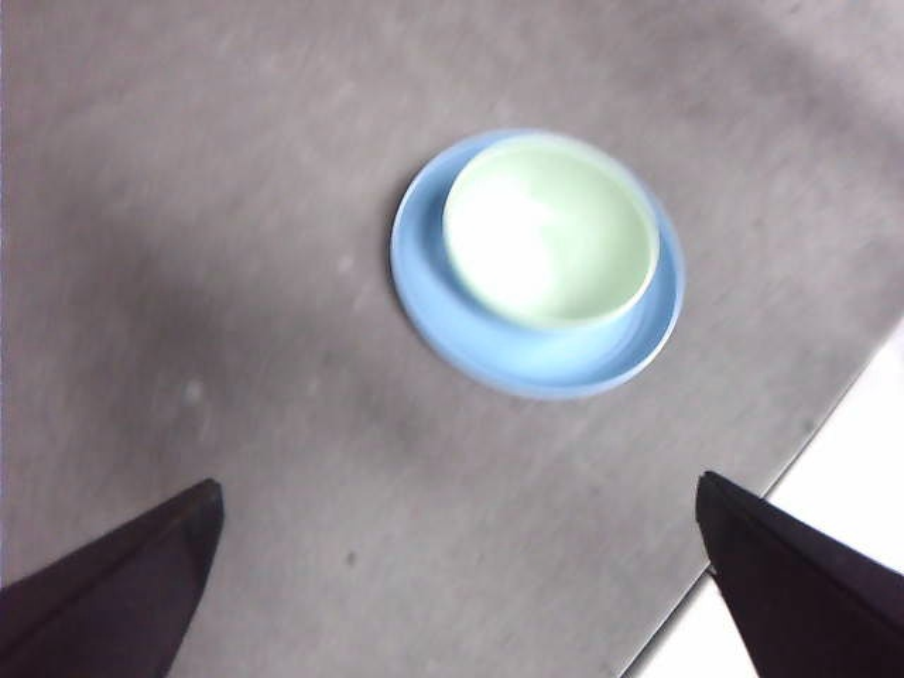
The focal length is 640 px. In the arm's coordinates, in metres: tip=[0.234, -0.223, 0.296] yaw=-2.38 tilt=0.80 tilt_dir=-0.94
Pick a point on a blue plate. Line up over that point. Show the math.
Blue plate: pixel (531, 363)
Spot straight below the gripper: (400, 591)
Gap right in the image: about 0.082 m
Gap up in the image: about 0.141 m
Image right, in the arm's axes = (cos(yaw), sin(yaw)) = (cos(-2.38), sin(-2.38)) = (-0.724, -0.690)
Image up, in the arm's axes = (-sin(yaw), cos(yaw)) = (0.690, -0.724)
Move = gap right * image right + gap up * image up = 0.082 * (-0.724, -0.690) + 0.141 * (0.690, -0.724) = (0.038, -0.159) m
New position = tip + move = (0.234, -0.223) + (0.038, -0.159) = (0.272, -0.382) m
Distance to move = sqrt(0.038^2 + (-0.159)^2) = 0.163 m
Lined up to begin with (within 0.02 m)? 0.163 >= 0.02, so no
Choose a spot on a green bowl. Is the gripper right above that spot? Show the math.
Green bowl: pixel (551, 232)
Spot straight below the gripper: (400, 591)
Gap right in the image: about 0.100 m
Gap up in the image: about 0.241 m
Image right, in the arm's axes = (cos(yaw), sin(yaw)) = (cos(-2.38), sin(-2.38)) = (-0.724, -0.690)
Image up, in the arm's axes = (-sin(yaw), cos(yaw)) = (0.690, -0.724)
Move = gap right * image right + gap up * image up = 0.100 * (-0.724, -0.690) + 0.241 * (0.690, -0.724) = (0.094, -0.243) m
New position = tip + move = (0.234, -0.223) + (0.094, -0.243) = (0.328, -0.466) m
Distance to move = sqrt(0.094^2 + (-0.243)^2) = 0.261 m
Lined up (within 0.02 m)? 0.261 >= 0.02, so no
